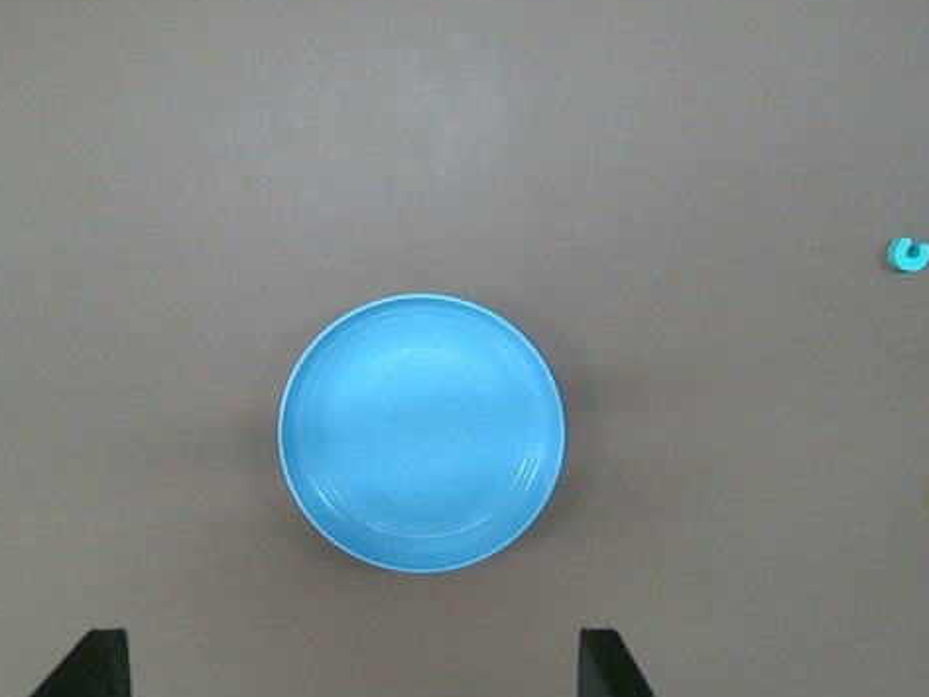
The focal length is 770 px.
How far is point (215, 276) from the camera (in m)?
0.537
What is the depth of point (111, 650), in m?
0.141
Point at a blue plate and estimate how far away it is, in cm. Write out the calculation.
Location: (422, 412)
Edges: (280, 434), (563, 434)
Apparent span = 563 - 280 = 283 px
True span ≈ 19.6 cm
Distance = focal length * true span / apparent span = 770 * 19.6 / 283 = 53.3 cm
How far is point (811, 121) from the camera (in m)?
0.515
